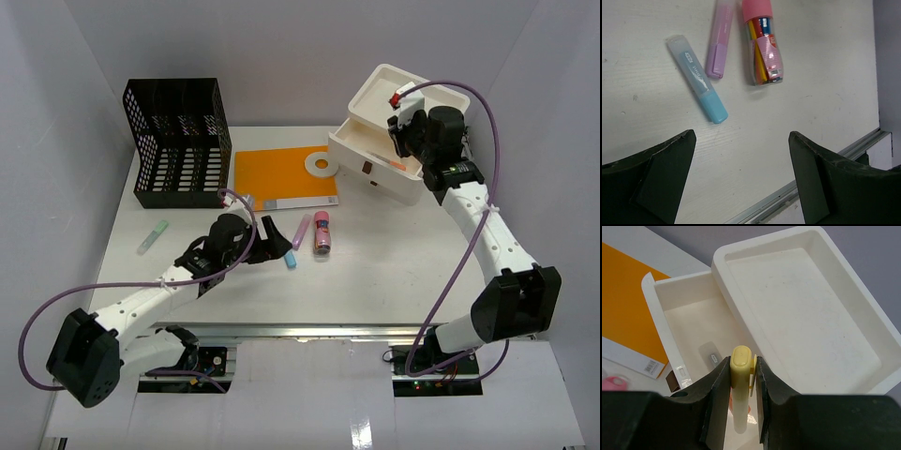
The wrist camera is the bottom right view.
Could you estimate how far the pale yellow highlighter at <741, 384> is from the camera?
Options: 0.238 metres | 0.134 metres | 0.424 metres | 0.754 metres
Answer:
0.134 metres
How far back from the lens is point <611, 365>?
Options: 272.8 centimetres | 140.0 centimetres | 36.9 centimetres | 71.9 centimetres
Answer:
36.9 centimetres
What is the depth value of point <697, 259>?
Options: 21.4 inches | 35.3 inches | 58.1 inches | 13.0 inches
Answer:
21.4 inches
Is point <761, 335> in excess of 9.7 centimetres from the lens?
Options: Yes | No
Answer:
Yes
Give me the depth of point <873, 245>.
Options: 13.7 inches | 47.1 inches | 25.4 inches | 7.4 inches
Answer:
13.7 inches
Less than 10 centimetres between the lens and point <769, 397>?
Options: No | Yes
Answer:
Yes
